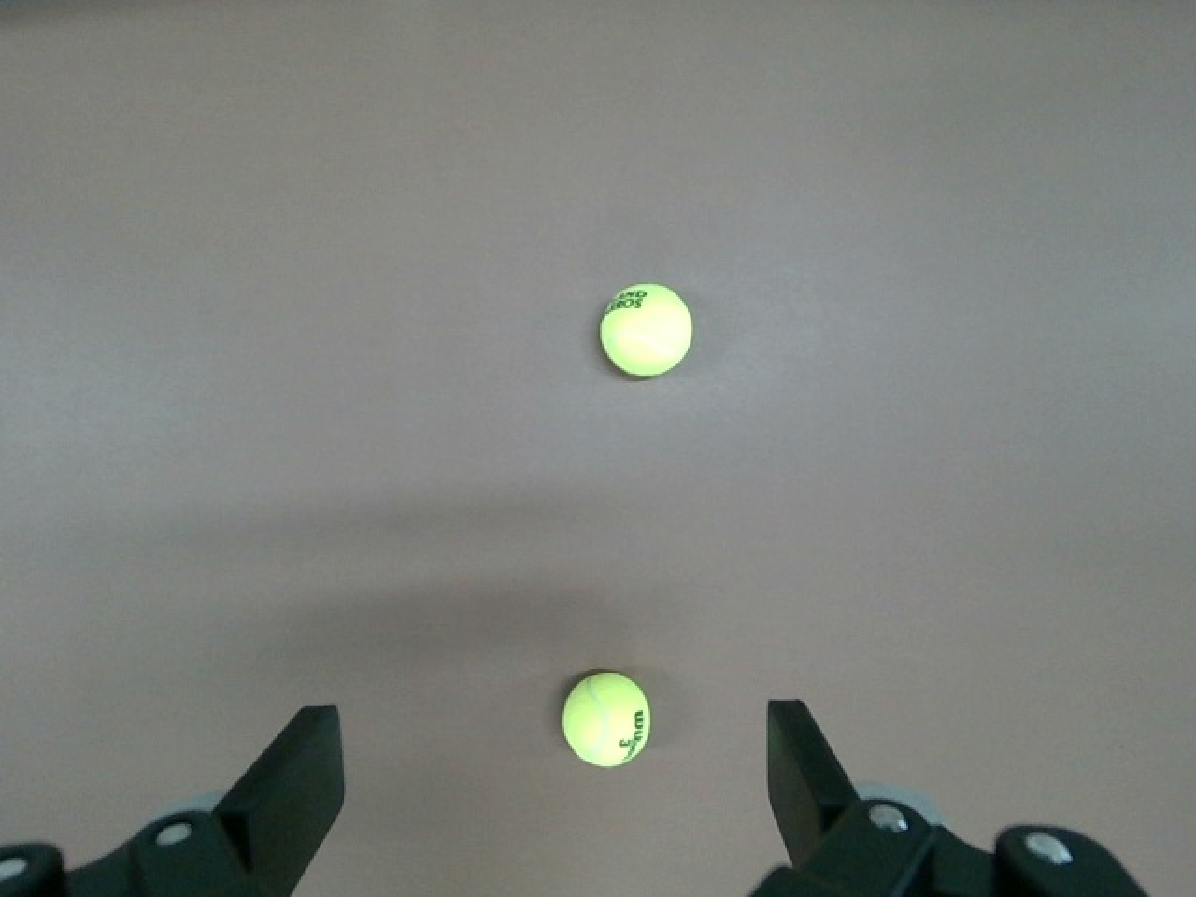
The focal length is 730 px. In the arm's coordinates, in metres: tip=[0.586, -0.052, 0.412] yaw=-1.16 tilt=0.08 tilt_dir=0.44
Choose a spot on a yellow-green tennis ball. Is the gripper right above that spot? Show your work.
Yellow-green tennis ball: pixel (608, 718)
Going straight down, the gripper lands at: (585, 509)
Offset right in the image ≈ 0.015 m
Offset up in the image ≈ -0.143 m
Image right, in the arm's axes = (cos(yaw), sin(yaw)) = (cos(-1.16), sin(-1.16)) = (0.399, -0.917)
Image up, in the arm's axes = (-sin(yaw), cos(yaw)) = (0.917, 0.399)
Move = offset right × image right + offset up × image up = 0.015 × (0.399, -0.917) + (-0.143) × (0.917, 0.399) = (-0.125, -0.071) m
Target = tip + move = (0.586, -0.052) + (-0.125, -0.071) = (0.461, -0.123) m
Distance to move = √((-0.125)² + (-0.071)²) = 0.144 m
Lined up (within 0.02 m)? 0.144 ≥ 0.02, so no
